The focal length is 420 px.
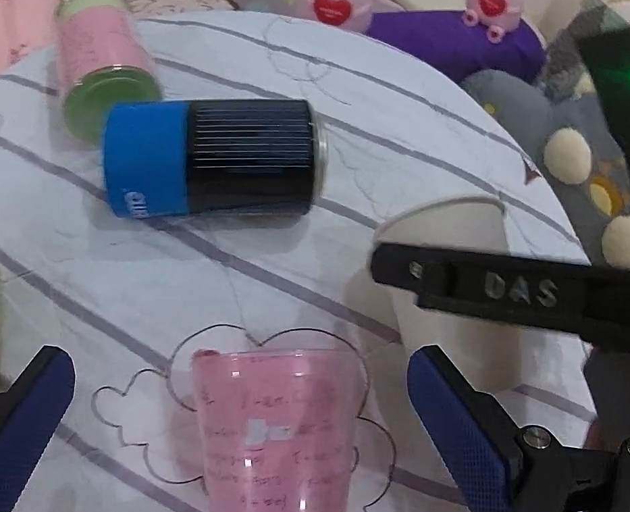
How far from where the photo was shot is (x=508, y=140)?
1.006ft

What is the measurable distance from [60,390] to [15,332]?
12.7 centimetres

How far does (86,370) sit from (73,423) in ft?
0.09

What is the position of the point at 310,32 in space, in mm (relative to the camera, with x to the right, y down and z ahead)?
(3, -195, 330)

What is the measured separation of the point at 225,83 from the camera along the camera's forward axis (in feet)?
0.93

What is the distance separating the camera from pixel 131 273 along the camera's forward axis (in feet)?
0.68

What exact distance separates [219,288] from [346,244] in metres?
0.07

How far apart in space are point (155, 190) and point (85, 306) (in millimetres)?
74

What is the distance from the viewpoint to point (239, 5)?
1.04 meters

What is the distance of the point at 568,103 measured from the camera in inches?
24.12

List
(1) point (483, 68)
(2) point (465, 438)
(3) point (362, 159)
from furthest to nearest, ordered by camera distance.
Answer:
(1) point (483, 68) > (3) point (362, 159) > (2) point (465, 438)

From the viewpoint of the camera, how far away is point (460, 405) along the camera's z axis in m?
0.09

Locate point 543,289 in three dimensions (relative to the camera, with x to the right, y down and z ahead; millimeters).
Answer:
(63, 10, 102)

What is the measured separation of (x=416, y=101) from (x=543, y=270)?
236 millimetres

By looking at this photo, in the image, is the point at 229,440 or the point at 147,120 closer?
the point at 229,440

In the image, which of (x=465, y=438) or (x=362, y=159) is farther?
(x=362, y=159)

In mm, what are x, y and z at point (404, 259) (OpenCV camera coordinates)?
(35, 2, 160)

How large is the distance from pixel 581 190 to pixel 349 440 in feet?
2.07

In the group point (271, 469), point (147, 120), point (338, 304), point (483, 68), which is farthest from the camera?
point (483, 68)

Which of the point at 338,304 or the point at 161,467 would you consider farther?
the point at 338,304

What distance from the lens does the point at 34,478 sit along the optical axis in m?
0.15

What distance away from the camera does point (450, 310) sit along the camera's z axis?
121 mm

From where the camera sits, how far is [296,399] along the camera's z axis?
13.7cm
